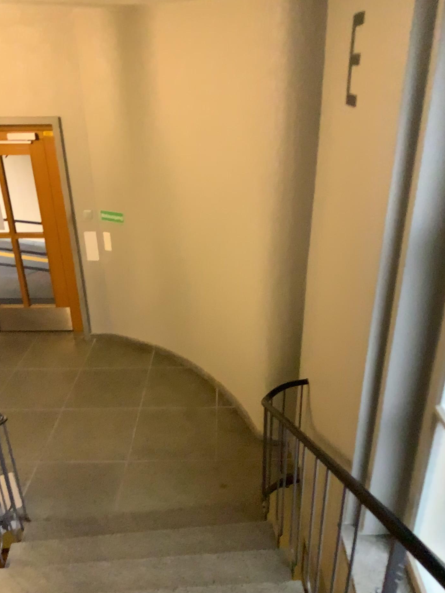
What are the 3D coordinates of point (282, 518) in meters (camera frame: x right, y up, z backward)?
(0.35, -1.30, -2.98)

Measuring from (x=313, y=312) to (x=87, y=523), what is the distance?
204 centimetres

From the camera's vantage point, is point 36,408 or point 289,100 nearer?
point 289,100

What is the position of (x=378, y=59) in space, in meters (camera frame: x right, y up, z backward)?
(0.60, 0.91, -1.94)

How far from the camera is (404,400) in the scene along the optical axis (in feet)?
7.31

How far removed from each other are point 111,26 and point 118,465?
3.82 metres

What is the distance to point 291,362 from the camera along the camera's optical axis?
3911 millimetres

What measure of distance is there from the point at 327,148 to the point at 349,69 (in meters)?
0.51

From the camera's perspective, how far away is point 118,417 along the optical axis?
463 centimetres

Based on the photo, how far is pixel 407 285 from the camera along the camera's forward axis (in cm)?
201

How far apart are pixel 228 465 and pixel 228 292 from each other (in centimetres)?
142

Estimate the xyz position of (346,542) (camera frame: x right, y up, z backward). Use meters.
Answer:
(0.60, -1.19, -2.47)

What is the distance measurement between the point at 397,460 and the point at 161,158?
11.0 feet

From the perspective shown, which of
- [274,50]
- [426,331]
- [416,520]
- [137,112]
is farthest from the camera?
[137,112]

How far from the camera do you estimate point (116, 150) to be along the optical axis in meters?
4.94

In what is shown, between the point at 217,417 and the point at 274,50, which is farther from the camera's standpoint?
the point at 217,417

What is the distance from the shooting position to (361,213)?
7.37ft

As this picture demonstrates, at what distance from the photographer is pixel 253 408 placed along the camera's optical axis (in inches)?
171

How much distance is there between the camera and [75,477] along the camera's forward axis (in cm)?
396

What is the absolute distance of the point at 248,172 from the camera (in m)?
3.73

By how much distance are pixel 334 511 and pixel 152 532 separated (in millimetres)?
1483

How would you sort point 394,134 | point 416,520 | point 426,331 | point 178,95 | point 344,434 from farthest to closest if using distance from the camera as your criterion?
1. point 178,95
2. point 344,434
3. point 416,520
4. point 426,331
5. point 394,134

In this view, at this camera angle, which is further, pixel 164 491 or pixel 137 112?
pixel 137 112
